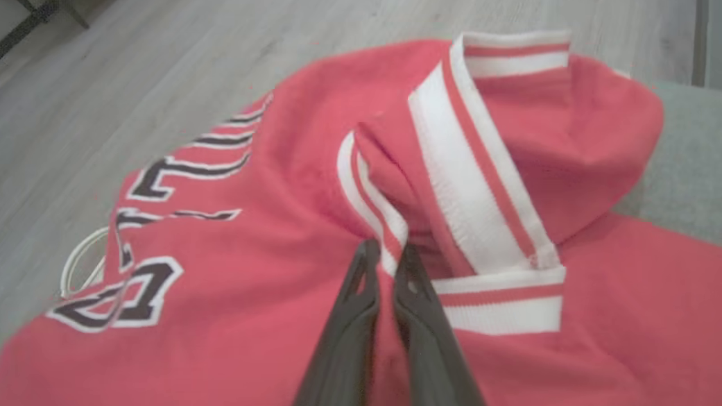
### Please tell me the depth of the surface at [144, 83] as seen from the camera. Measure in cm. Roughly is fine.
The camera is 101 cm from the surface at [144, 83].

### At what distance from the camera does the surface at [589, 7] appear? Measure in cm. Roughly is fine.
About 71 cm from the camera.

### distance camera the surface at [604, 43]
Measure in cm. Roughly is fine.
65 cm or so.

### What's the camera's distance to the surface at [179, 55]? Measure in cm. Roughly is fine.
It's about 103 cm away.

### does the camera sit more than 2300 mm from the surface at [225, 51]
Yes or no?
no

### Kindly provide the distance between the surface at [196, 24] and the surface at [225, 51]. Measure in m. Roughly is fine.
Just about 0.22 m.

